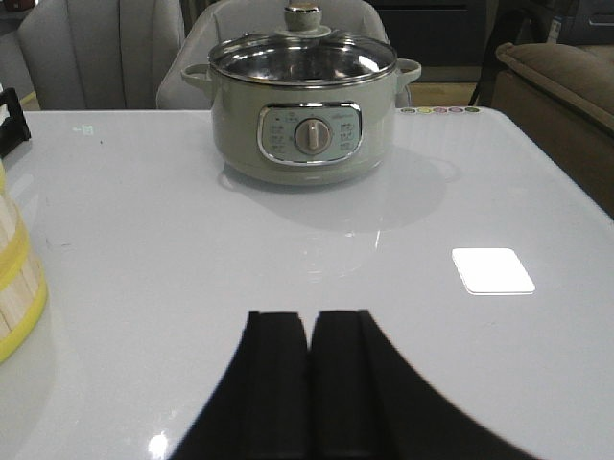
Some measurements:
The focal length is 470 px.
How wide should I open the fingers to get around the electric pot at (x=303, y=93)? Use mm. 254
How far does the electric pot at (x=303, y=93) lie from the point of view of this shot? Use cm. 51.2
